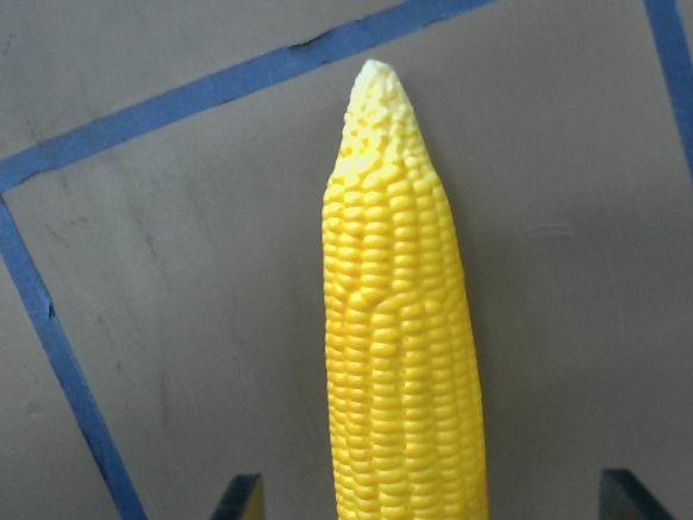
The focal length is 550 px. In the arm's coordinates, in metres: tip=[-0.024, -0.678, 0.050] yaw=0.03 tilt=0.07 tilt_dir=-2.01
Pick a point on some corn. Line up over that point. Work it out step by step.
Corn: at (400, 356)
Spot straight below the gripper: (426, 485)
Gap right in the image: about -0.008 m
Gap up in the image: about 0.039 m
Image right, in the arm's axes = (cos(yaw), sin(yaw)) = (cos(0.03), sin(0.03)) = (1.000, 0.030)
Image up, in the arm's axes = (-sin(yaw), cos(yaw)) = (-0.030, 1.000)
Move = gap right * image right + gap up * image up = -0.008 * (1.000, 0.030) + 0.039 * (-0.030, 1.000) = (-0.009, 0.039) m
Target = tip + move = (-0.024, -0.678) + (-0.009, 0.039) = (-0.033, -0.639) m
Distance to move = sqrt((-0.009)^2 + 0.039^2) = 0.040 m
Lined up to begin with (within 0.02 m)? 0.040 >= 0.02, so no
